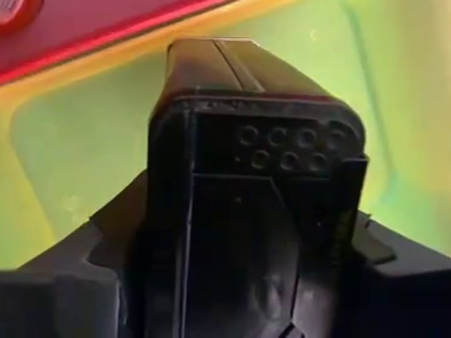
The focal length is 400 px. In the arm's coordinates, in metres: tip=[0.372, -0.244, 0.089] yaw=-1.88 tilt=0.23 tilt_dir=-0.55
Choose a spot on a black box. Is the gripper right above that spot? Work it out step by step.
Black box: pixel (203, 96)
Going straight down, the gripper lands at: (216, 187)
Offset right in the image ~ -0.009 m
Offset up in the image ~ 0.028 m
Image right, in the arm's axes = (cos(yaw), sin(yaw)) = (cos(-1.88), sin(-1.88)) = (-0.304, -0.953)
Image up, in the arm's axes = (-sin(yaw), cos(yaw)) = (0.953, -0.304)
Move = offset right * image right + offset up * image up = -0.009 * (-0.304, -0.953) + 0.028 * (0.953, -0.304) = (0.029, 0.000) m
Target = tip + move = (0.372, -0.244) + (0.029, 0.000) = (0.401, -0.244) m
Distance to move = sqrt(0.029**2 + 0.000**2) = 0.029 m
Lined up (within 0.02 m)? 0.029 >= 0.02, so no
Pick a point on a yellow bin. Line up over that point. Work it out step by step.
Yellow bin: pixel (396, 78)
Going straight down, the gripper lands at: (216, 187)
Offset right in the image ~ 0.088 m
Offset up in the image ~ 0.027 m
Image right, in the arm's axes = (cos(yaw), sin(yaw)) = (cos(-1.88), sin(-1.88)) = (-0.304, -0.953)
Image up, in the arm's axes = (-sin(yaw), cos(yaw)) = (0.953, -0.304)
Move = offset right * image right + offset up * image up = 0.088 * (-0.304, -0.953) + 0.027 * (0.953, -0.304) = (-0.001, -0.092) m
Target = tip + move = (0.372, -0.244) + (-0.001, -0.092) = (0.371, -0.336) m
Distance to move = sqrt((-0.001)**2 + (-0.092)**2) = 0.092 m
Already lined up (within 0.02 m)? 0.092 >= 0.02, so no
